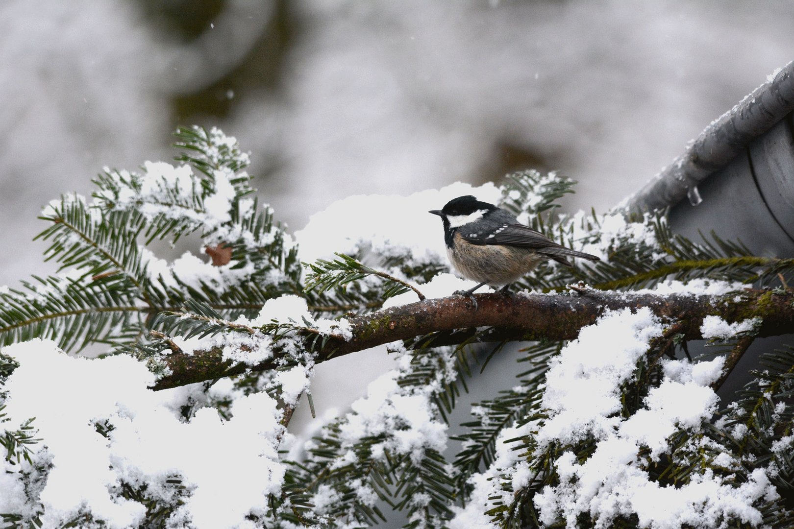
Find the distance between the coal tit and the camera. (in inches) Just the number.
=> 23.3
Is the spot at (793, 93) at a shallower depth than the spot at (68, 434)?
=> No
From the camera, how far is the spot at (167, 350) (inches)? Just the number.
=> 15.8
